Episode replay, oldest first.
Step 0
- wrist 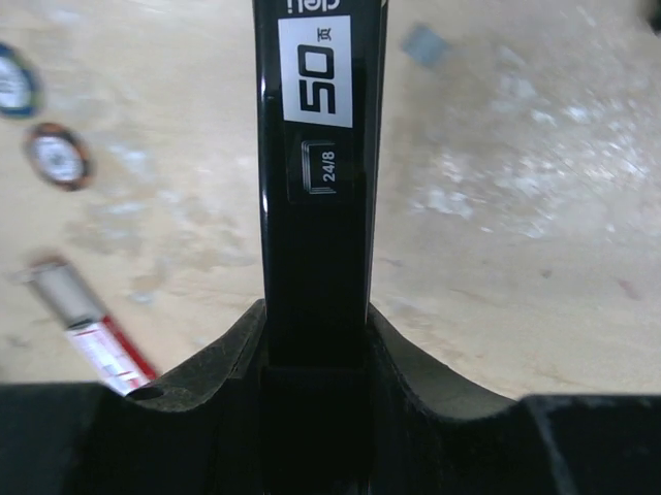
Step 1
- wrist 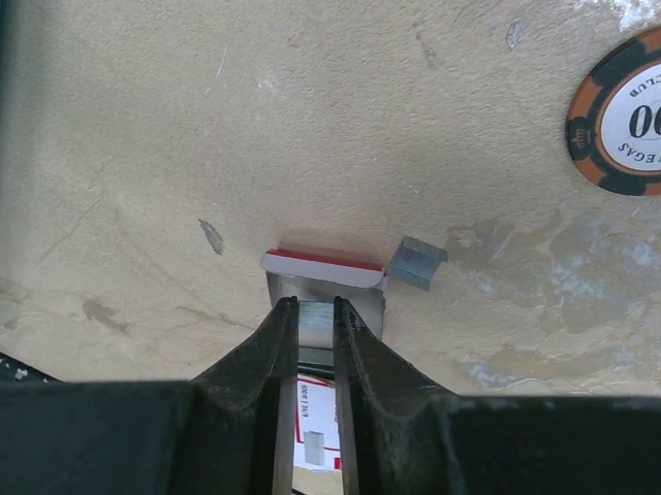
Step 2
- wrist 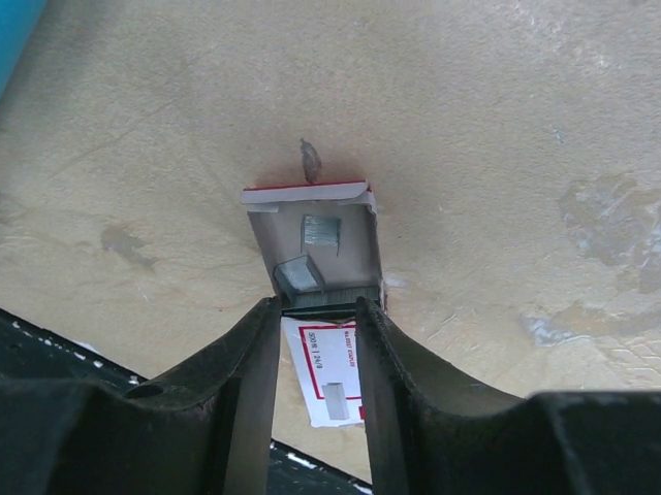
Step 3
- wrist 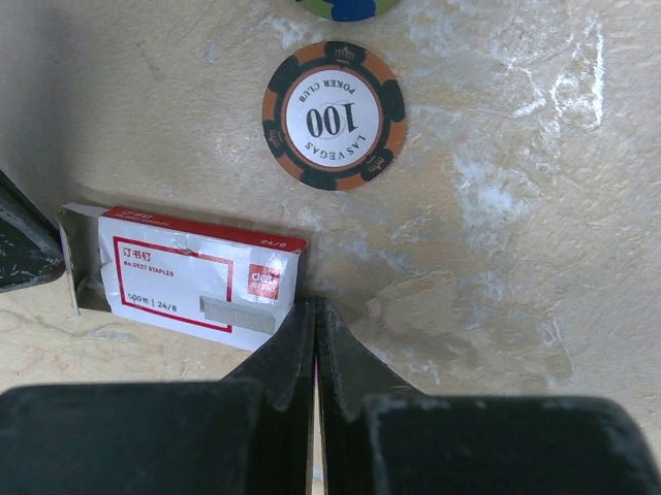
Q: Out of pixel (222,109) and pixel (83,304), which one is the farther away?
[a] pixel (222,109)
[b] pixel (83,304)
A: [b] pixel (83,304)
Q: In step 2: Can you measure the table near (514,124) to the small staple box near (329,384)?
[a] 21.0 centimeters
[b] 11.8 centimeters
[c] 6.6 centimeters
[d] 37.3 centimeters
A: [b] 11.8 centimeters
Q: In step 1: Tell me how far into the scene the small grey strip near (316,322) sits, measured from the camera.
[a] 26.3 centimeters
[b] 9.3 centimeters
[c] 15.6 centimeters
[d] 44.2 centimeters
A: [c] 15.6 centimeters
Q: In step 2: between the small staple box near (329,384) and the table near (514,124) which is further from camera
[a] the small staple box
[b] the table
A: [a] the small staple box
